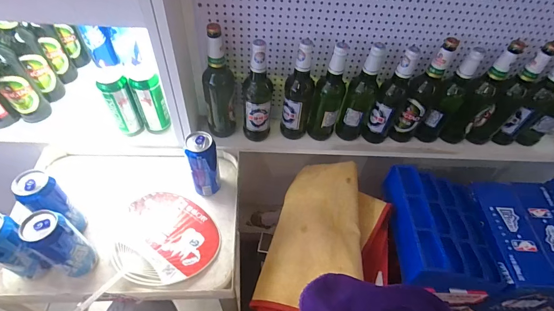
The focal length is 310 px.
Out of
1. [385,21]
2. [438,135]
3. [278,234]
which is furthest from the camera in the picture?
[438,135]

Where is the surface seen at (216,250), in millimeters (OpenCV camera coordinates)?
(-130, 203, 672)

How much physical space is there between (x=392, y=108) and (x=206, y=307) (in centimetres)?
81.8

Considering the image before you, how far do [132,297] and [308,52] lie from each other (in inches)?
23.39

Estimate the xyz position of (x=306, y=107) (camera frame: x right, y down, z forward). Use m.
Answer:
(0.070, -0.116, 0.753)

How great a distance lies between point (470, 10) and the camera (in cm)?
65.5

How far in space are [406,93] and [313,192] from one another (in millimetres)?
323

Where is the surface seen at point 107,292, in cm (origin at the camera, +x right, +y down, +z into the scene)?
(-31.8, 25.8, 59.2)

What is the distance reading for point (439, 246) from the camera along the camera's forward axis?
0.694m

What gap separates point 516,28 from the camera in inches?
27.49

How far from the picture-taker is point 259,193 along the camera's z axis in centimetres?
115.0

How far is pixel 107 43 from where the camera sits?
0.882 metres

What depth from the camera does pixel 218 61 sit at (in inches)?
26.04

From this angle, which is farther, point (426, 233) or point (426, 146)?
point (426, 146)

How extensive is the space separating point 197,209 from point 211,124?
21.4 cm

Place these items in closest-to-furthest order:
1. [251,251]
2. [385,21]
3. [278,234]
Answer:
[385,21] < [278,234] < [251,251]

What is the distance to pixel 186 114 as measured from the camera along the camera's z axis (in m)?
0.711

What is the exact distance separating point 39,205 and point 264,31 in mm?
554

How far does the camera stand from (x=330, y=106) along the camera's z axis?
75.2 centimetres

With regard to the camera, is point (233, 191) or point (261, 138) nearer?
point (233, 191)

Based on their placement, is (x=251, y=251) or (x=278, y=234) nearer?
(x=278, y=234)

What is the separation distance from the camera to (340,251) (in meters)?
0.710

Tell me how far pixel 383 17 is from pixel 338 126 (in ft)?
0.919
